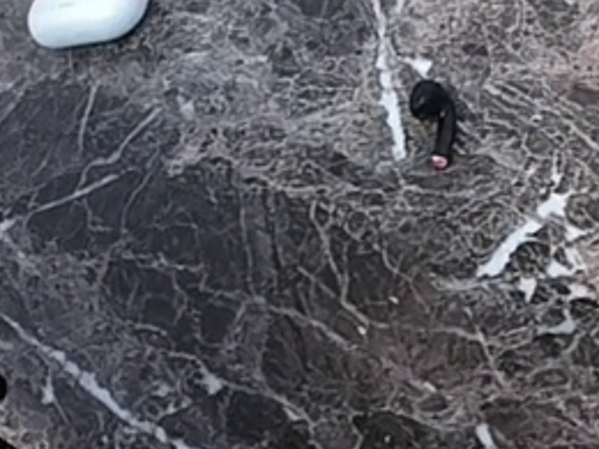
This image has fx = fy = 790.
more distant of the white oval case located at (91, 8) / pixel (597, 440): white oval case located at (91, 8)
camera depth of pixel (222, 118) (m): 0.317
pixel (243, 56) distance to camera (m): 0.328
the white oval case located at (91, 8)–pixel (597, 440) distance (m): 0.285
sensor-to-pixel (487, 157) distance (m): 0.263
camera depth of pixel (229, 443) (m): 0.250
